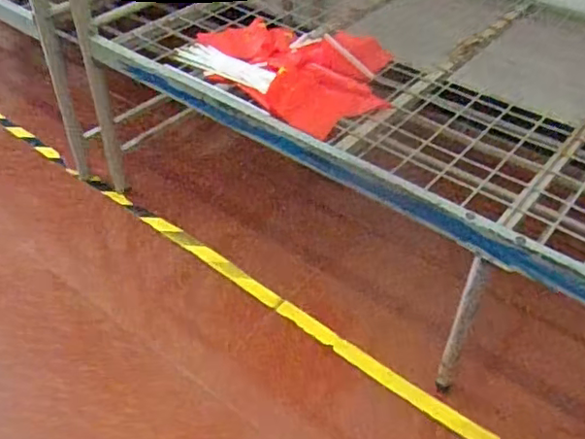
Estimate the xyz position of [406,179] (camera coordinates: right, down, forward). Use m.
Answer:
(0.194, -0.068, 1.028)

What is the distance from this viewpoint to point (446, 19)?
1650mm

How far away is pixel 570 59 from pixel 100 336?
1345 mm

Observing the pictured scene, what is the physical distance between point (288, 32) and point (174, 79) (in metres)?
0.307

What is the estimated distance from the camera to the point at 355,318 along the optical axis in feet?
5.281

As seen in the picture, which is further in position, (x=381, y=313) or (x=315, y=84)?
(x=381, y=313)

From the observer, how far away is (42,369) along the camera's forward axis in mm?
1222

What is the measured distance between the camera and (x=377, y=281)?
5.154ft

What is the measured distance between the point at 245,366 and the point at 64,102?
0.845 metres

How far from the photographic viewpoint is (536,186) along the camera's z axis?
99.5 cm

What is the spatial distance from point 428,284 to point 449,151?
1.686 ft

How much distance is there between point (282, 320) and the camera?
1335 millimetres

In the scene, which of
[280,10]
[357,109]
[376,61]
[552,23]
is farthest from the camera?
[280,10]

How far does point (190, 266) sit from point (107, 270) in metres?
0.230

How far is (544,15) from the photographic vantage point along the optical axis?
1.579 m

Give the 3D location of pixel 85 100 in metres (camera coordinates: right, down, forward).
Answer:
(-0.547, -0.315, 1.605)

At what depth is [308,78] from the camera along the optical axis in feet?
3.948

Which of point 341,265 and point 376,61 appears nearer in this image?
point 376,61

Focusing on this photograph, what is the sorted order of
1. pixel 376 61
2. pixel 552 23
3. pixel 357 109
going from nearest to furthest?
pixel 357 109 < pixel 376 61 < pixel 552 23

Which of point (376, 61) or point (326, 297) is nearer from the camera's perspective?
point (376, 61)

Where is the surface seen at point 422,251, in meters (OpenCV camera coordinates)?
(0.322, 0.078, 1.500)

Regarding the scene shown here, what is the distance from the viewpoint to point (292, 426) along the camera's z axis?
130.0cm

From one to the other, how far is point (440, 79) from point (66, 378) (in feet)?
3.193
